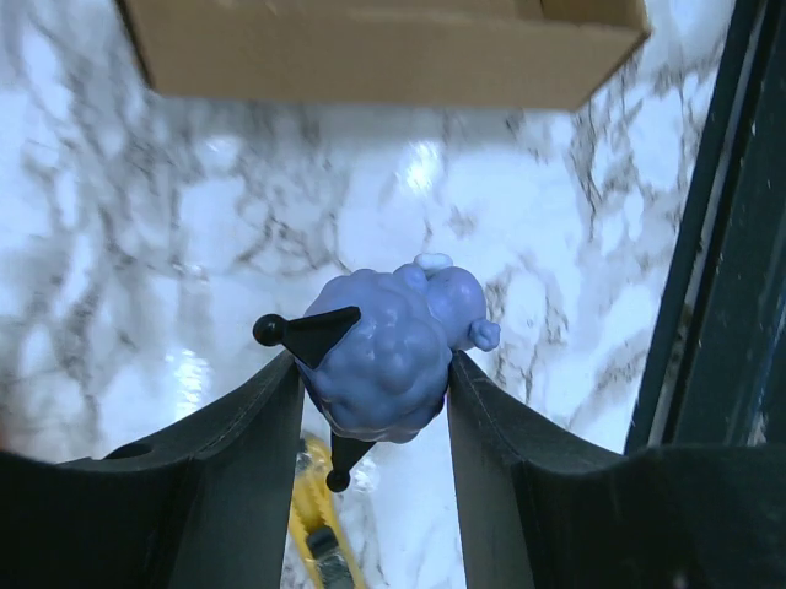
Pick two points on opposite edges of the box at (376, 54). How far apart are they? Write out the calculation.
True size ≈ 18.0 cm
Opposite edges: (136, 54), (630, 54)
Size in the image = 630 - 136 = 494 px
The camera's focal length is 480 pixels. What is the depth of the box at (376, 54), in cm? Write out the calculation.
Depth = focal length * true size / size in the image = 480 * 18.0 / 494 = 17.5 cm
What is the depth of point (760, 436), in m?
0.327
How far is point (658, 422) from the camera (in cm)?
31.0
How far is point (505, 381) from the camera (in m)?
0.270
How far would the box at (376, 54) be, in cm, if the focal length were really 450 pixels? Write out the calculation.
Depth = focal length * true size / size in the image = 450 * 18.0 / 494 = 16.4 cm
